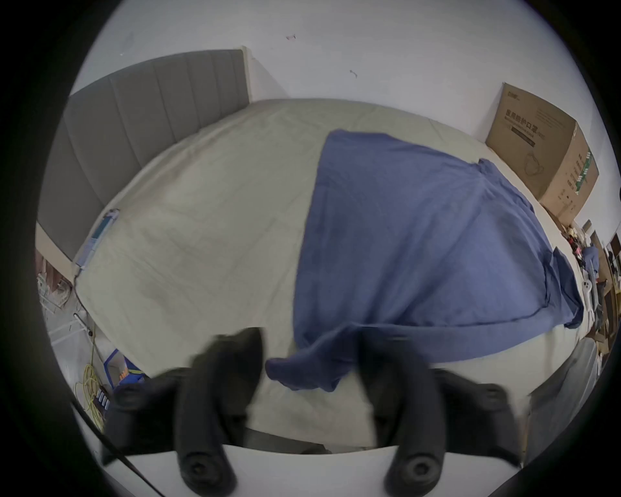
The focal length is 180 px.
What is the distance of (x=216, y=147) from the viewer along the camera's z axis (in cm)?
36.6

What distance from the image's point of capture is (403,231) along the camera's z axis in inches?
7.81

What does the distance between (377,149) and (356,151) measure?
0.057 meters

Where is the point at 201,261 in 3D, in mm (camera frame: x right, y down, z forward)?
(-117, 14, 173)

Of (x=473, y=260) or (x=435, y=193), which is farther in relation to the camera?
(x=435, y=193)

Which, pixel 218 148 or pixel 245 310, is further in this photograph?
pixel 218 148

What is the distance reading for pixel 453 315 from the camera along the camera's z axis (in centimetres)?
13.2

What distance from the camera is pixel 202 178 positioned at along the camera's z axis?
281 mm

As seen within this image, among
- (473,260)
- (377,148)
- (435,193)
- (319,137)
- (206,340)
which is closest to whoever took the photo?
(206,340)

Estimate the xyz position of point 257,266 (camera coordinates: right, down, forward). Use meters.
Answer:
(-0.051, 0.017, 0.171)

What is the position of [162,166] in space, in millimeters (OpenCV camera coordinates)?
(-378, -212, 334)

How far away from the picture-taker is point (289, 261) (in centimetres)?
17.5

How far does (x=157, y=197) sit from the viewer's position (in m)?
0.255

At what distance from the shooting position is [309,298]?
151 mm

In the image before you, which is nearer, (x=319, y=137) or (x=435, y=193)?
(x=435, y=193)

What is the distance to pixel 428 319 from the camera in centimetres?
13.4

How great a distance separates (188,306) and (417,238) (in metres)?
0.255

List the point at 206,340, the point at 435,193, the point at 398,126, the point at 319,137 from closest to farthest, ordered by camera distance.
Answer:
the point at 206,340, the point at 435,193, the point at 319,137, the point at 398,126

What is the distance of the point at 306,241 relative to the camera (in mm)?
189

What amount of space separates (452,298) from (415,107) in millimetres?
1112

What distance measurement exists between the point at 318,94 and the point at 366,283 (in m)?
1.091

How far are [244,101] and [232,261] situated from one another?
1.040 m

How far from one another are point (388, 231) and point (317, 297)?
0.113m
